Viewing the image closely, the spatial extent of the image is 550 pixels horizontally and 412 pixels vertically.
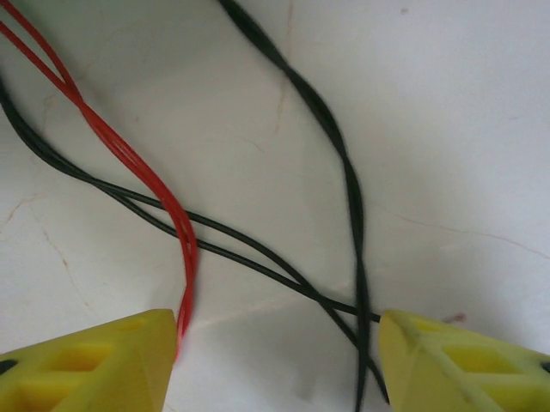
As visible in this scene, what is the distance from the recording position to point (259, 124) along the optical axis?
0.458ft

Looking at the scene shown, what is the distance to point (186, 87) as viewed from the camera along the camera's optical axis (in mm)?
140

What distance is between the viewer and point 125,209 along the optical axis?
15.5 centimetres

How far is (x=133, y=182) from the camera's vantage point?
0.15 metres

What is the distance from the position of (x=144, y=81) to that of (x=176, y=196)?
0.05 meters

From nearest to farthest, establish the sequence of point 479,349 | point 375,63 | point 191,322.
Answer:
point 479,349 < point 375,63 < point 191,322

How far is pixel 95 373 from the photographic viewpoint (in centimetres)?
6.1

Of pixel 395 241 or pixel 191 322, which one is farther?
pixel 191 322

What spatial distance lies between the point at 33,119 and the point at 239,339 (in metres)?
0.14

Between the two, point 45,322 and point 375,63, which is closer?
point 375,63

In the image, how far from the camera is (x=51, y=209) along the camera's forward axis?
0.16m

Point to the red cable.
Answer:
[137,163]

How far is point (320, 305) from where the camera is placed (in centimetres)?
15.4

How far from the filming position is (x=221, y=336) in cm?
16.3

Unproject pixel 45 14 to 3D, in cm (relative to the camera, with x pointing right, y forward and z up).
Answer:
(-9.5, 14.0, 8.0)

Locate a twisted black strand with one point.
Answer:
[348, 172]

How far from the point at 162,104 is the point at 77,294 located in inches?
4.13

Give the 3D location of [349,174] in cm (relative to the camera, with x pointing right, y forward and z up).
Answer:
(3.1, 13.9, 1.3)

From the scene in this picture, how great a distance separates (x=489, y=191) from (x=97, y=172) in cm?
16.8
